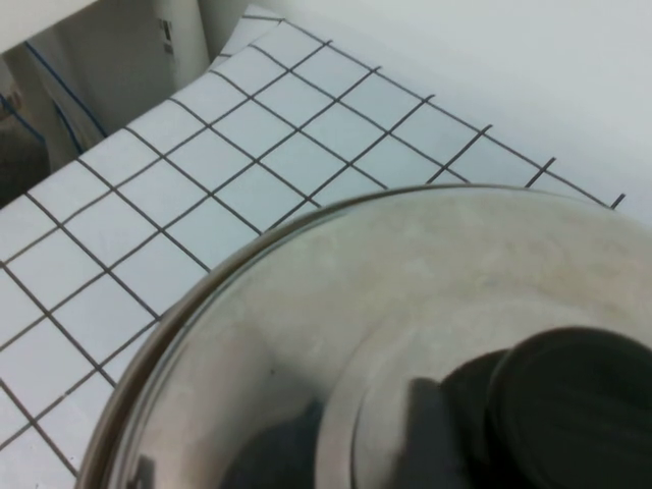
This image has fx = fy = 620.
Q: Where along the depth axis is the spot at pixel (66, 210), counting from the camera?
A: Looks like 15.3 inches.
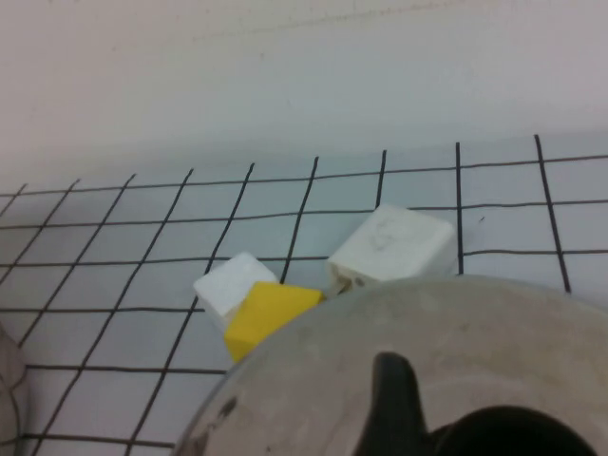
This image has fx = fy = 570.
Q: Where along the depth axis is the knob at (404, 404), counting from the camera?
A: Looks like 3.7 inches.
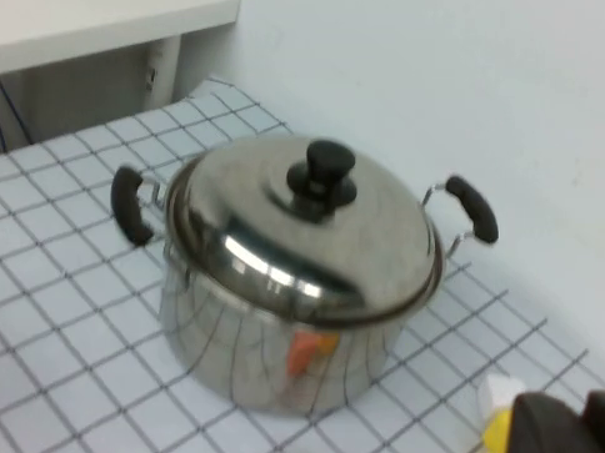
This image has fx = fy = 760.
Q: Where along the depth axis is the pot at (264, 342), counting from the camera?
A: Looks like 21.9 inches.
